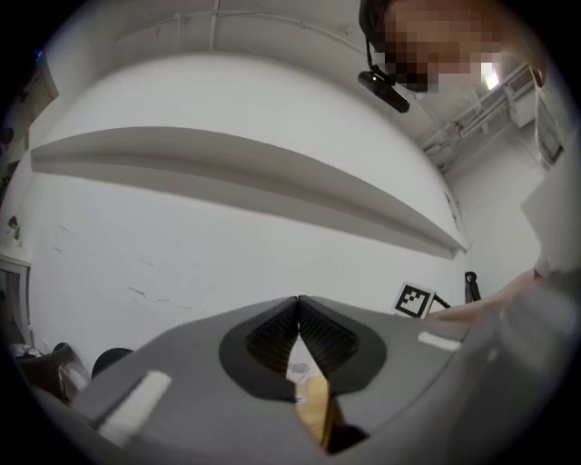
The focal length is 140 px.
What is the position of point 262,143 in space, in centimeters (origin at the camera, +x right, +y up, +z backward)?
(-8.8, 26.1, -36.2)

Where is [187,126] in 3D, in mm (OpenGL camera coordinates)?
(-316, 317, -290)

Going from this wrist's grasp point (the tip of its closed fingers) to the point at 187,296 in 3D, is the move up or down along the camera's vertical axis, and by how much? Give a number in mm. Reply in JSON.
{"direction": "down", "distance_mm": 131}

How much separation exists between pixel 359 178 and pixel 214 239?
0.540 m

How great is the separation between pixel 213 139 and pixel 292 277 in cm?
50.6

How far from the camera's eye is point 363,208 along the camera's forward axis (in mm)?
644

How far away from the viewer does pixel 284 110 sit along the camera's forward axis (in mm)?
462

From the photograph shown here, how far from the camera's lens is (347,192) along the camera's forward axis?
0.548m

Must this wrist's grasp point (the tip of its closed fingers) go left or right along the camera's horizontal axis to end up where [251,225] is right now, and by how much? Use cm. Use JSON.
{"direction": "left", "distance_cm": 14.2}

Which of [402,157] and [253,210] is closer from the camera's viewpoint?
[253,210]

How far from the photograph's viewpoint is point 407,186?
63.1 centimetres

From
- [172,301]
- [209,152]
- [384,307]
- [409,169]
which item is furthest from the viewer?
[409,169]

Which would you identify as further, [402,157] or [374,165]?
[402,157]

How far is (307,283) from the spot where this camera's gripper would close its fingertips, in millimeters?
359

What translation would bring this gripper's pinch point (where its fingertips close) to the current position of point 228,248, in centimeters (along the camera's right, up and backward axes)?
(-20.4, 0.2, -28.5)

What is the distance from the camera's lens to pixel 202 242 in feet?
1.221

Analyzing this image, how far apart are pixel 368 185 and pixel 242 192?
1.568ft

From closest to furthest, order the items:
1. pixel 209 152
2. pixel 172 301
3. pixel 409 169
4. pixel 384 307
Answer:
pixel 172 301
pixel 209 152
pixel 384 307
pixel 409 169

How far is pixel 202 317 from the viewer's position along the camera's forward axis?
0.307 m

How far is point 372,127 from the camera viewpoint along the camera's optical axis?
0.773 metres

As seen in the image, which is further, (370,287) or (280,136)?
(370,287)

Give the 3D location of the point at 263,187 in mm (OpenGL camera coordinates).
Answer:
(-108, 168, -500)

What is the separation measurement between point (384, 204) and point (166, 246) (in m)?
0.881

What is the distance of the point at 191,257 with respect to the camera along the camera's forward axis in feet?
1.139

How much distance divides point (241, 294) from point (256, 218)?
249 mm

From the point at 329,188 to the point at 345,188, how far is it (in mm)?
66

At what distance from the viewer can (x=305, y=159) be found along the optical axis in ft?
1.337
